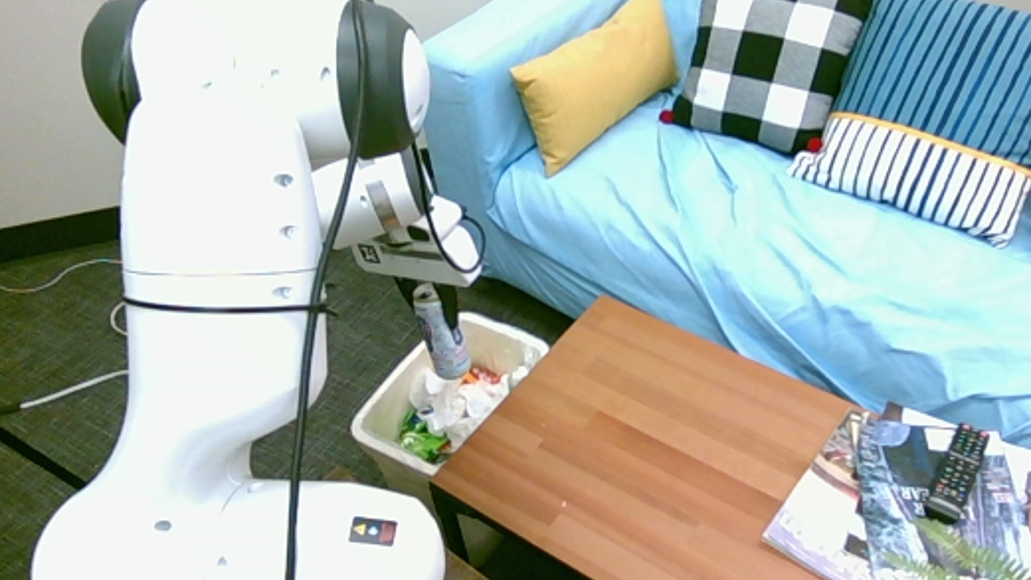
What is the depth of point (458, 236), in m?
1.027
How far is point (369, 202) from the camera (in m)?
0.885
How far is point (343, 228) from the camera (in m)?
0.888
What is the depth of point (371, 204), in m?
0.886
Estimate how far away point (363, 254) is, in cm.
111.2
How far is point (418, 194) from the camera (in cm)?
89.9
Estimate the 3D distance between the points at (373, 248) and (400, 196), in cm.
22.4
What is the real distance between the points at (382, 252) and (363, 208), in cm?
20.8
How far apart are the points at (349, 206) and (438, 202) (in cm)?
17.0
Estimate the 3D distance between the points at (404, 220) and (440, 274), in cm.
15.5
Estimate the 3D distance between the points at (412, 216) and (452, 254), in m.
0.110
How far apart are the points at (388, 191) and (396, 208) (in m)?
0.022
